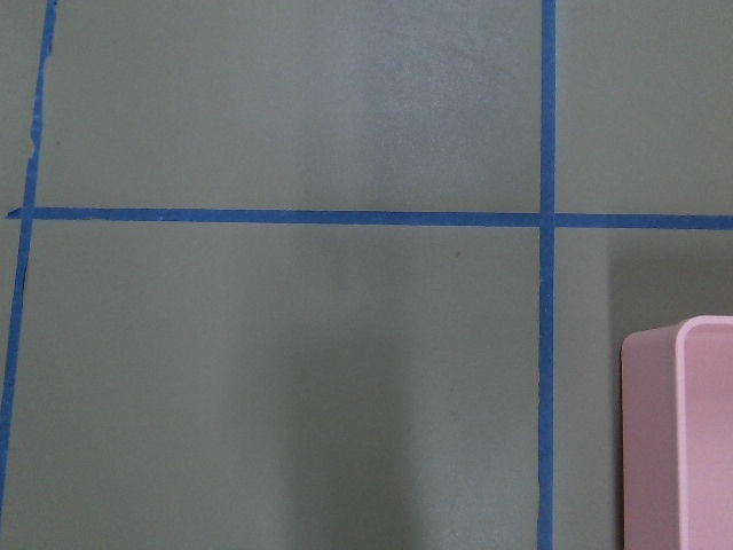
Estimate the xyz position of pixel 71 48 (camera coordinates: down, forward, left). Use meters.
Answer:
(-0.184, 0.432, 0.242)

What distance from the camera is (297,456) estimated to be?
0.380m

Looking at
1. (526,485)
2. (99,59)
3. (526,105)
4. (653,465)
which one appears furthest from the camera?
(99,59)

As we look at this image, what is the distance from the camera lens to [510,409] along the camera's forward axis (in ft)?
1.215

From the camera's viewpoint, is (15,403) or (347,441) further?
(15,403)

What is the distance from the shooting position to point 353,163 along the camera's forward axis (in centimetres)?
39.9

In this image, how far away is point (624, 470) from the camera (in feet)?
1.158

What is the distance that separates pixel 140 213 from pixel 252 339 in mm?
134

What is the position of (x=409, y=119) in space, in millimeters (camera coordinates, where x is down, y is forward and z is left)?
(-115, 397, -32)

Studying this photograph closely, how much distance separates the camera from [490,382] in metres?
0.373

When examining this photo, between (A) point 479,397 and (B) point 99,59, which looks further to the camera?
(B) point 99,59

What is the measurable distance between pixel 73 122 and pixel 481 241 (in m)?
0.337

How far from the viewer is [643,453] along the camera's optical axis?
1.046 ft

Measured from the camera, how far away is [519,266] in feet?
1.244

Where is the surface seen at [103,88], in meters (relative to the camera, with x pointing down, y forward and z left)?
(-0.149, 0.425, 0.212)

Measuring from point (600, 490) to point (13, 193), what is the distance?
498 millimetres

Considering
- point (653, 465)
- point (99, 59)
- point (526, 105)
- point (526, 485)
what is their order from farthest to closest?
point (99, 59), point (526, 105), point (526, 485), point (653, 465)

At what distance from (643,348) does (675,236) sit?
99 millimetres

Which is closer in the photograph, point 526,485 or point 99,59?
point 526,485

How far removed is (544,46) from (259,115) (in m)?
0.221

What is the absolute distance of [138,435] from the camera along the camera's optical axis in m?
0.394

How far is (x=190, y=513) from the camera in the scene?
383 mm

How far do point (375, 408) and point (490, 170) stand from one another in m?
0.193
